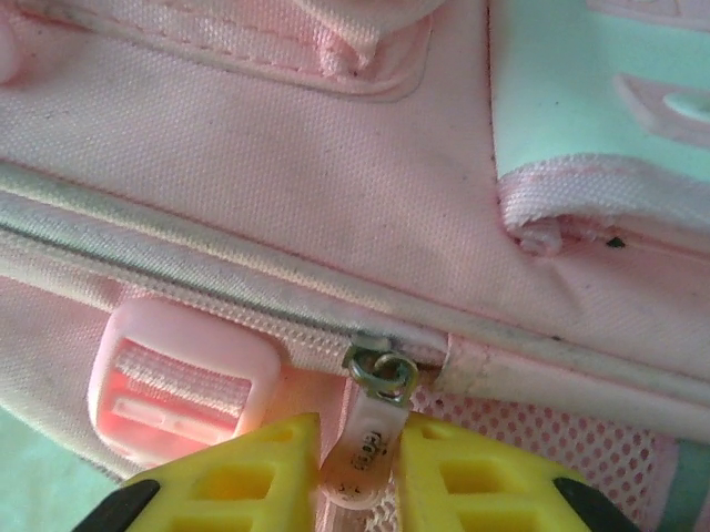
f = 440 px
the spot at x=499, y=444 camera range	0.08 m
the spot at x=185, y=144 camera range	0.08 m
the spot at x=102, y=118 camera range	0.09 m
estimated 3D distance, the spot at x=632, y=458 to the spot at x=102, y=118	0.13 m
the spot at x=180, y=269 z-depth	0.08 m
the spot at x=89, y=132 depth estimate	0.08 m
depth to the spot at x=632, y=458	0.10 m
